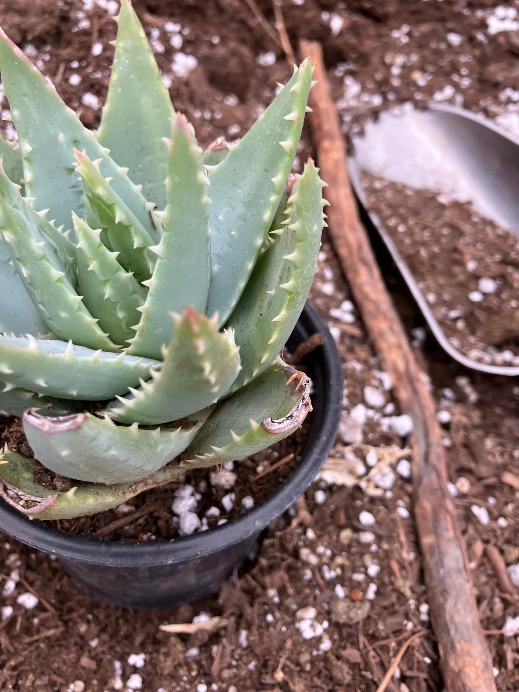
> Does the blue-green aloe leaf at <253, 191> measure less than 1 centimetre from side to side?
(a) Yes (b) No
b
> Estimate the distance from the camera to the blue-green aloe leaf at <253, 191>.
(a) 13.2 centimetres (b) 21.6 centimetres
b
